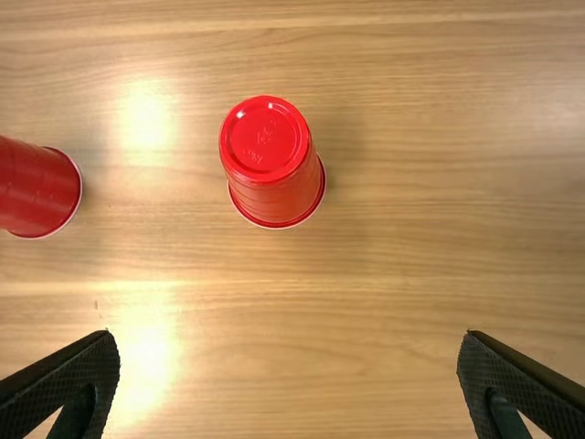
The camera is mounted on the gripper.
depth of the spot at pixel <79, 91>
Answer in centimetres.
The spot at pixel <79, 91> sits about 37.6 cm away.
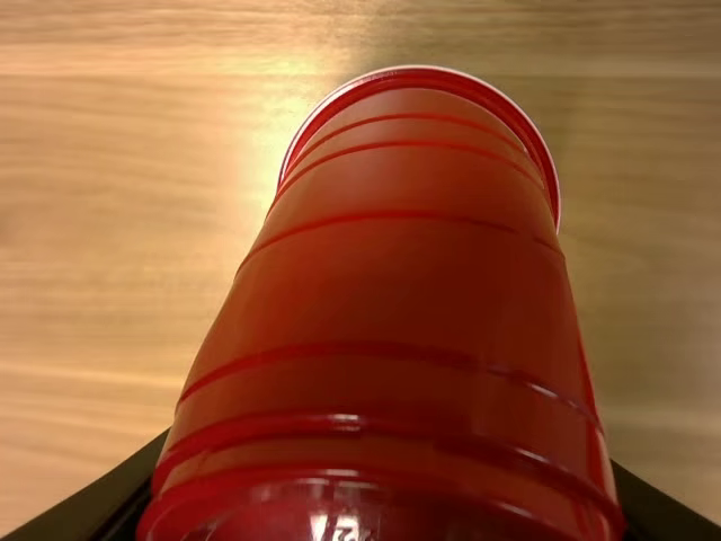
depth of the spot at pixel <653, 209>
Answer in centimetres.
The spot at pixel <653, 209> sits about 17.5 cm away.
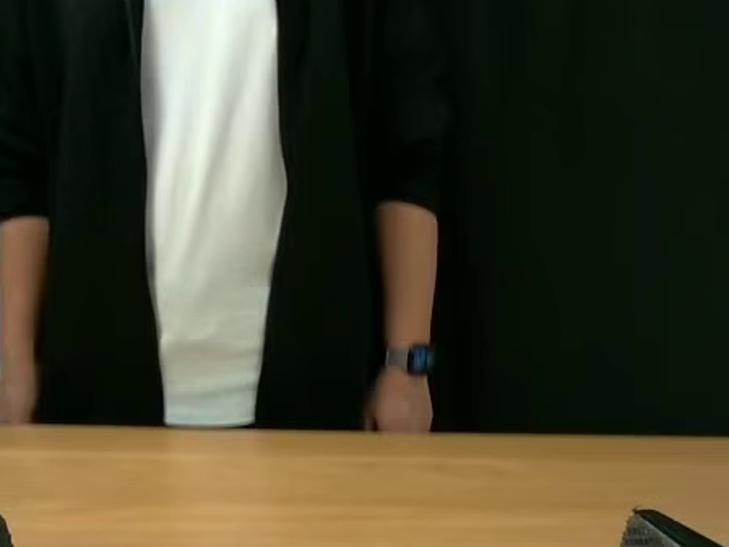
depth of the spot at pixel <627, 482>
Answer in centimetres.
The spot at pixel <627, 482> sits about 55.4 cm away.
